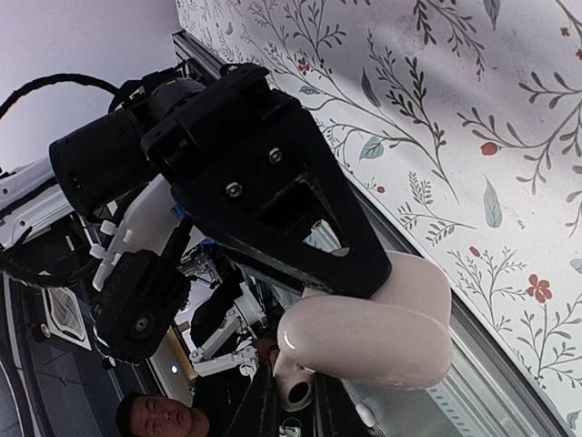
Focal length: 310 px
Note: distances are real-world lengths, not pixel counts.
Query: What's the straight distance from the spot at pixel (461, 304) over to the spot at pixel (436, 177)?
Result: Roughly 121 mm.
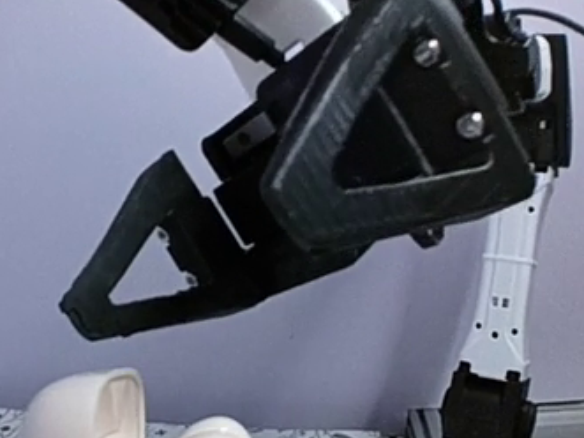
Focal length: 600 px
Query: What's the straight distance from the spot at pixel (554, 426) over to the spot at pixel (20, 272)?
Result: Roughly 749 mm.
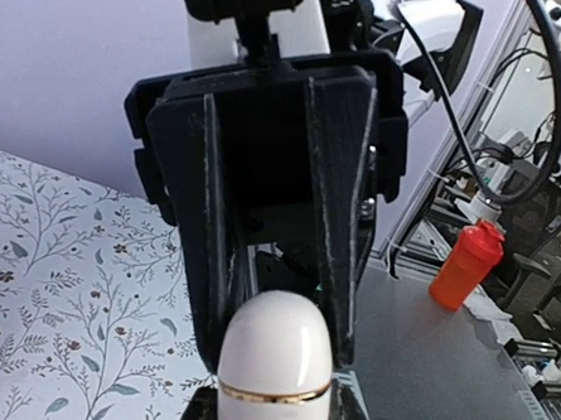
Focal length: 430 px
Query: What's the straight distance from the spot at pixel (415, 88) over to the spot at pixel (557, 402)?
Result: Roughly 611 mm.
